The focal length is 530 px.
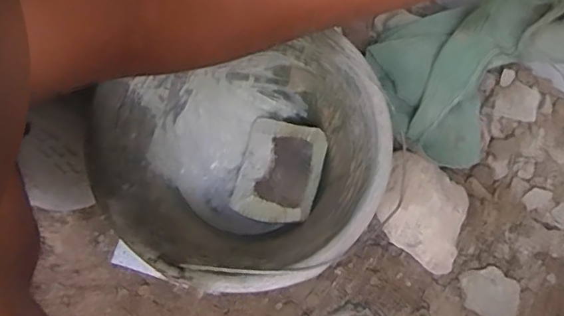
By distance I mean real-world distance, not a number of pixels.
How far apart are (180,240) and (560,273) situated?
1.424 feet

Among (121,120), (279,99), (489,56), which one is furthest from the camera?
(279,99)

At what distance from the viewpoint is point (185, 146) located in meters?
0.583

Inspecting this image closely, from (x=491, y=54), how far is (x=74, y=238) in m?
0.493

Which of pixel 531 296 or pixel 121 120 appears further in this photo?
pixel 531 296

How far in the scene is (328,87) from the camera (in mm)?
516

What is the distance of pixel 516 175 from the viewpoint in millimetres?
613

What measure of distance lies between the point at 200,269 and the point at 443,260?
292 millimetres

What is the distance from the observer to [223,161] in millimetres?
594

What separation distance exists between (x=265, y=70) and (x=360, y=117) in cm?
12.5

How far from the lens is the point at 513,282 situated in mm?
601

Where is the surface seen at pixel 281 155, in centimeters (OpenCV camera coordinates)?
(-0.1, -0.2, 56.8)

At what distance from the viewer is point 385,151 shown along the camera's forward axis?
448 millimetres

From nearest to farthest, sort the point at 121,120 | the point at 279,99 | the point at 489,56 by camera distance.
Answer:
the point at 121,120 → the point at 489,56 → the point at 279,99

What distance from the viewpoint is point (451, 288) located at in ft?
1.961

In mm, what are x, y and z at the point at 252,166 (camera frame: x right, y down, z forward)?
(-32, 9, 576)

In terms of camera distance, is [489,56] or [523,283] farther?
[523,283]

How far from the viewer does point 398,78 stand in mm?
561

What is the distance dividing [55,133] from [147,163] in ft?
0.376

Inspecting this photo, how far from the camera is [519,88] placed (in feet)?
1.938

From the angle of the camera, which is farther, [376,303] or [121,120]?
[376,303]

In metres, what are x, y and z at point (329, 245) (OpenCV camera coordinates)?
(0.039, 0.073, 0.436)

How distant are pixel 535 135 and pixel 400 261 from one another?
0.206m
